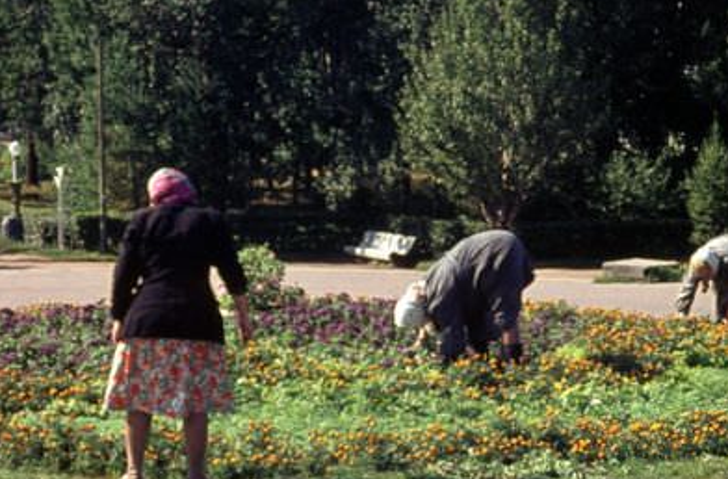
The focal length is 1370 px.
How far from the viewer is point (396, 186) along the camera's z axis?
34.0 m

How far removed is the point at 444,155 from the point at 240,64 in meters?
6.56

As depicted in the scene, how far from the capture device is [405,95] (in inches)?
1270

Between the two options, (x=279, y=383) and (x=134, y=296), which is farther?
(x=279, y=383)

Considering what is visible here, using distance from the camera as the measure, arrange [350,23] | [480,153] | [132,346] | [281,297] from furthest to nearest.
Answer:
1. [350,23]
2. [480,153]
3. [281,297]
4. [132,346]

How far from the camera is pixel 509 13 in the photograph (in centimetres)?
2985

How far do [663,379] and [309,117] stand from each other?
23809mm

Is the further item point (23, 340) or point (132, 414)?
point (23, 340)

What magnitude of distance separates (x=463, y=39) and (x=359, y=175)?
492 centimetres

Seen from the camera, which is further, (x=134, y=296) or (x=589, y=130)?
(x=589, y=130)

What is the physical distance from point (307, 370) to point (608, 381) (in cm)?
240

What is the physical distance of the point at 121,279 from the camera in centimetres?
757

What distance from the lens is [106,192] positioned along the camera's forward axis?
1337 inches

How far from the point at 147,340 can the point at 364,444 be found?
65.0 inches

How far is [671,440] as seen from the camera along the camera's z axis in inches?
347

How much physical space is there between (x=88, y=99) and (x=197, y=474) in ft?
87.7

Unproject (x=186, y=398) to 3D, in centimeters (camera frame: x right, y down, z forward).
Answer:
(-96, 86, 745)

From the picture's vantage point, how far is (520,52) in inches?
1162

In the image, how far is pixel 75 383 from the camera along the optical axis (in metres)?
10.3

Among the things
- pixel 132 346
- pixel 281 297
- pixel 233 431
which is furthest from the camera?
pixel 281 297

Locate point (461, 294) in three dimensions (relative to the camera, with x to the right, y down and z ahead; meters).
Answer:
(0.77, 0.43, 10.80)

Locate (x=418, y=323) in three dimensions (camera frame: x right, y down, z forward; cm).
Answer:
(44, 68, 1116)

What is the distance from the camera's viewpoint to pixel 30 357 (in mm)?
12164
